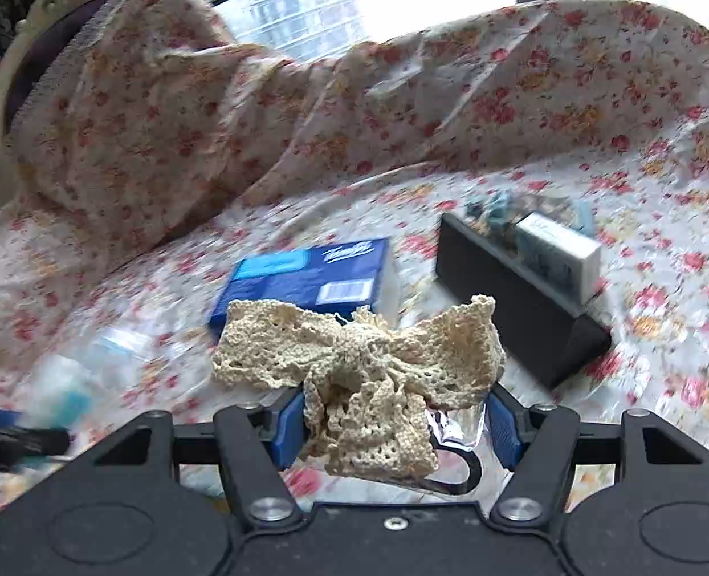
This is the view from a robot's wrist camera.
Prompt: Say the depth of the spot at 449,416. (in inches)
Response: ~4.5 inches

Prompt: How far does the spot at 480,4 lie from the point of view of this shot, in inches?
Response: ~25.1 inches

Prompt: Find the distance between the small white box and the camera. (in inches)
If it isn't there, say None.
Response: ~11.8 inches

Prompt: how far is the cream crochet bow @ 364,357 from the spot at 265,516 in real life
(in inches)
If it isn't there, say None.
Response: ~2.6 inches

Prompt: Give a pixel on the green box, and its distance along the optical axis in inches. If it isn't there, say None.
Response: None

Prompt: Depth reading at the blue tissue pack, in inches? If it isn't there, say None.
Response: ~13.7 inches

